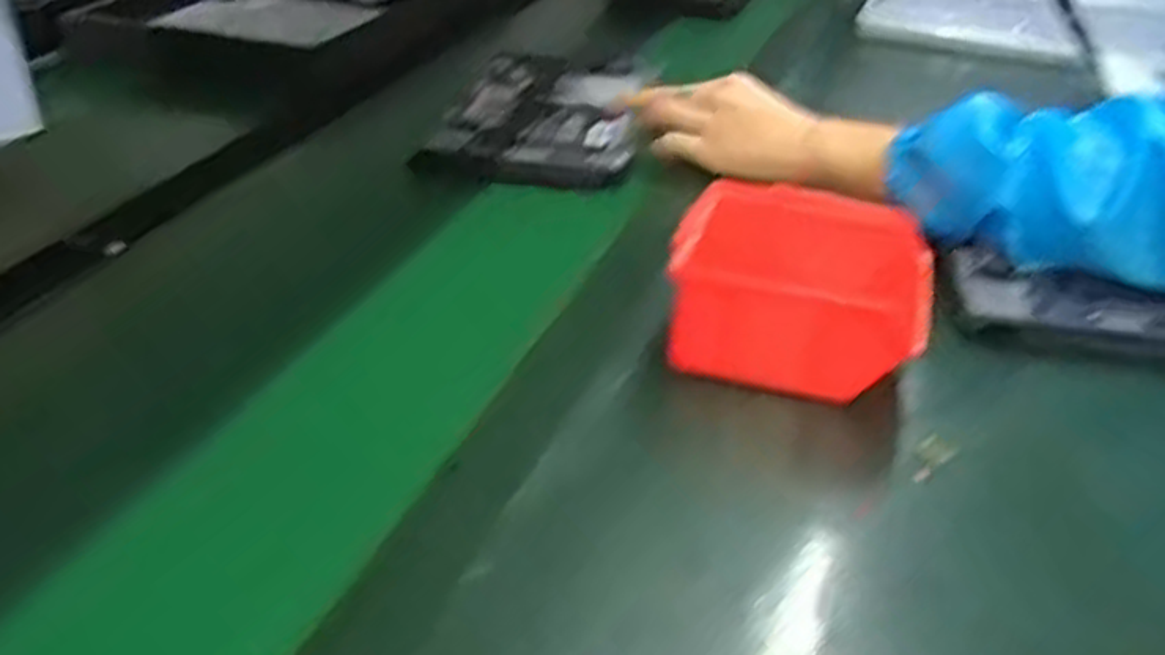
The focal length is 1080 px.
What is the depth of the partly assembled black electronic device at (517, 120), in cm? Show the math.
Opposite edges: (430, 137), (639, 148)
Real size ~ 17.9 cm
Size in the image = sqrt((639 - 430)**2 + (148 - 137)**2) = 209 px
Distance = focal length * real size / size in the image = 1080 * 17.9 / 209 = 92.5 cm
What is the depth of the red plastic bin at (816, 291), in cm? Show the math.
Opposite edges: (667, 275), (933, 275)
Real size ~ 14.8 cm
Size in the image = 933 - 667 = 266 px
Distance = focal length * real size / size in the image = 1080 * 14.8 / 266 = 60.1 cm
